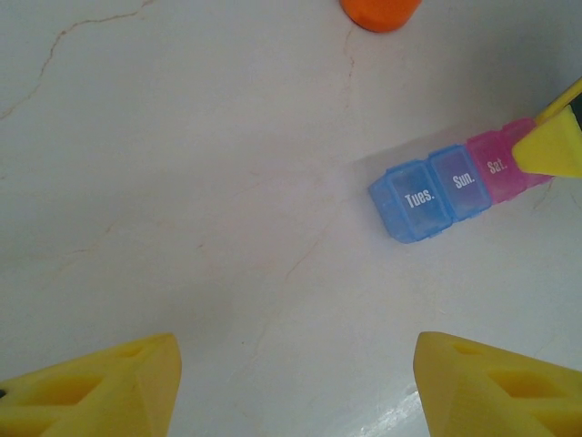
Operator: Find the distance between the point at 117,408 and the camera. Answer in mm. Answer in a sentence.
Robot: The distance between the lens and the point at 117,408 is 71 mm.
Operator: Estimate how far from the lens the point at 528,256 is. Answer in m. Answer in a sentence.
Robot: Along the camera's viewing axis, the point at 528,256 is 0.219 m out.
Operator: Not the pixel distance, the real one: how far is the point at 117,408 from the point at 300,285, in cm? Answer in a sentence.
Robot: The point at 117,408 and the point at 300,285 sit about 11.6 cm from each other.
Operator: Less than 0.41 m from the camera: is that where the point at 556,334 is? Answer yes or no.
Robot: Yes
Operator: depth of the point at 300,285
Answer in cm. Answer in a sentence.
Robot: The point at 300,285 sits 18.0 cm from the camera.
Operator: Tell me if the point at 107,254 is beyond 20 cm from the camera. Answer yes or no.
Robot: No
